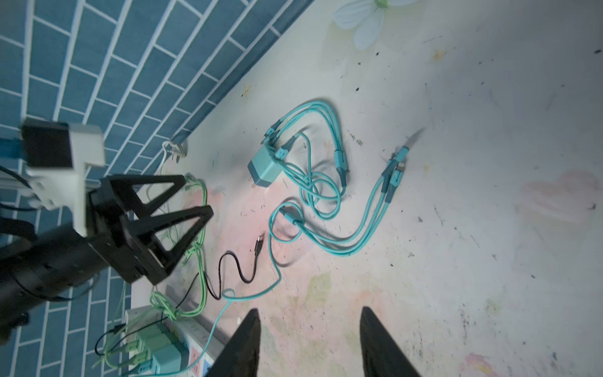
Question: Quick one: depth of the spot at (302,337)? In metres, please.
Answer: Approx. 0.262 m

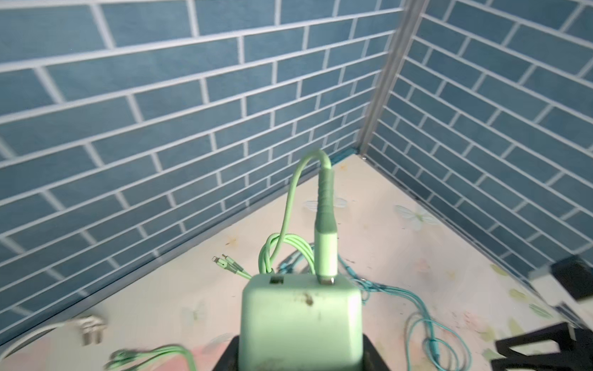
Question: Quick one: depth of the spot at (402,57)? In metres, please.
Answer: Approx. 0.612 m

